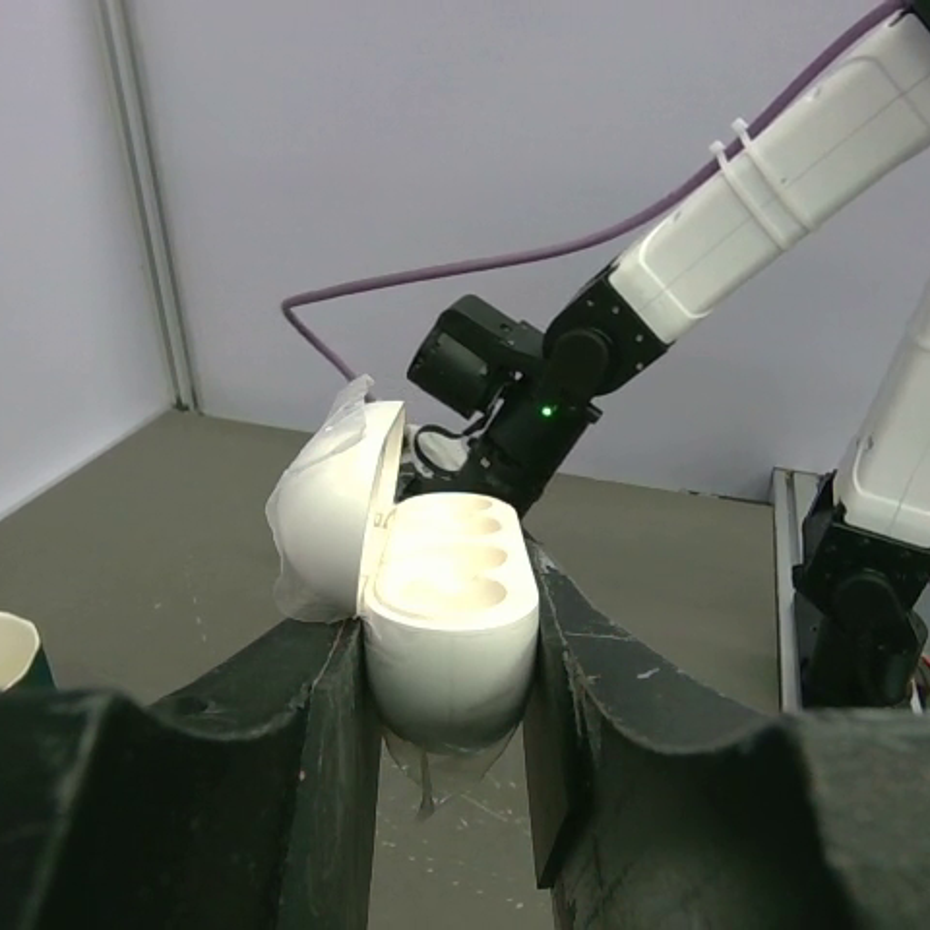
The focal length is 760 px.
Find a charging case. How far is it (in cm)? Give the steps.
Location: (431, 566)
Edges: (345, 448), (516, 724)
Apparent size = √((516 − 345)² + (724 − 448)²) = 325 px
Physical size ≈ 4.5 cm
Depth = focal length × physical size / apparent size = 760 × 4.5 / 325 = 10.5 cm
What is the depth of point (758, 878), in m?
0.035
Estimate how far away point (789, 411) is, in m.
0.762
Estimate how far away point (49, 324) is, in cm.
78.5
